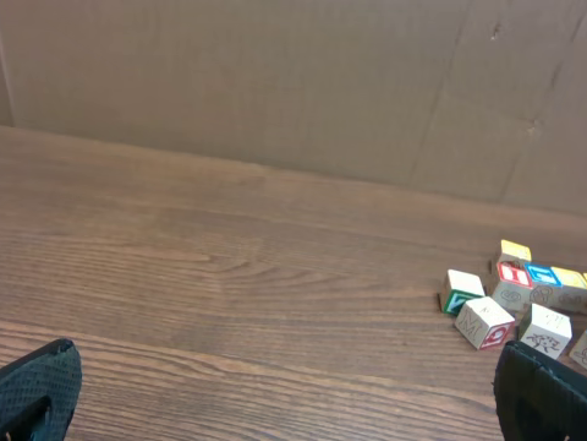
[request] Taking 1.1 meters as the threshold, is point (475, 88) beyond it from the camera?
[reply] Nope
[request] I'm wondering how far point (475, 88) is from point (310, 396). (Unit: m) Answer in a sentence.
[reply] A straight line from point (310, 396) to point (475, 88) would be 0.469 meters long.
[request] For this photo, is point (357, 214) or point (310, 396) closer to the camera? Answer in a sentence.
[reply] Of point (310, 396) and point (357, 214), the one nearer the lens is point (310, 396).
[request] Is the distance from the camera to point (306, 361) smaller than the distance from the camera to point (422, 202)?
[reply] Yep
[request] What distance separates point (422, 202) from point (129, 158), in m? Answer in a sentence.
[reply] The distance separating point (422, 202) and point (129, 158) is roughly 0.435 meters.
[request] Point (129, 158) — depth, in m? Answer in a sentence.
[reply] Judging by eye, point (129, 158) is 0.574 meters from the camera.
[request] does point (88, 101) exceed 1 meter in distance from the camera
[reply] Nope
